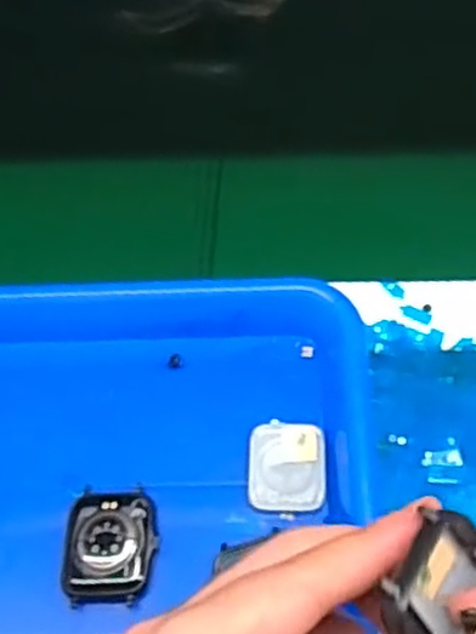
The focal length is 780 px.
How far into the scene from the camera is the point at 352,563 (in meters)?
0.21

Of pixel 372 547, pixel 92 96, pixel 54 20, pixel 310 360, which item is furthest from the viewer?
pixel 92 96

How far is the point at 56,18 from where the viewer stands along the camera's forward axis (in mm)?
879

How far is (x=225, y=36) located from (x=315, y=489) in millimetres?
799

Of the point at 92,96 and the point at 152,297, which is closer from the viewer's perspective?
the point at 152,297

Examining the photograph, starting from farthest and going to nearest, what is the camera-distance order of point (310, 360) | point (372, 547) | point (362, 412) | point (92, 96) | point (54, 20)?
1. point (92, 96)
2. point (54, 20)
3. point (310, 360)
4. point (362, 412)
5. point (372, 547)

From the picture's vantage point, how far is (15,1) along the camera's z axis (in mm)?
842

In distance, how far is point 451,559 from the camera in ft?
0.72

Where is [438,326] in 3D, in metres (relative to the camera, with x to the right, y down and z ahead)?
(0.101, 0.005, 0.392)

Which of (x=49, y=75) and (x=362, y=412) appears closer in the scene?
(x=362, y=412)

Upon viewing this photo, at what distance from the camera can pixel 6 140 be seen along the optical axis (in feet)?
3.07

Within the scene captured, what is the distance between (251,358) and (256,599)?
0.20 m

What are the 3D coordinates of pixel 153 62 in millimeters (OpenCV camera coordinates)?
(-110, -331, 992)

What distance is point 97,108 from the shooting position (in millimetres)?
988

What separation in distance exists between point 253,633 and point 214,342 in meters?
0.21

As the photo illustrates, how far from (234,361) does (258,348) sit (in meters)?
0.02

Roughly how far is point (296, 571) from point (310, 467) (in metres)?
0.14

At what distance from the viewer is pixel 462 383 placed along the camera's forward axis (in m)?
0.37

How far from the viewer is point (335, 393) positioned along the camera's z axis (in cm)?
36.0

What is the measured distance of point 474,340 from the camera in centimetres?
38.5

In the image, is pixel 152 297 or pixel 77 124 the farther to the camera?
pixel 77 124

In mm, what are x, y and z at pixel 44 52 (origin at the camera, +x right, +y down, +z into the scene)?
(-227, -310, 899)

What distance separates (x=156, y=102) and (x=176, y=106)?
30 millimetres
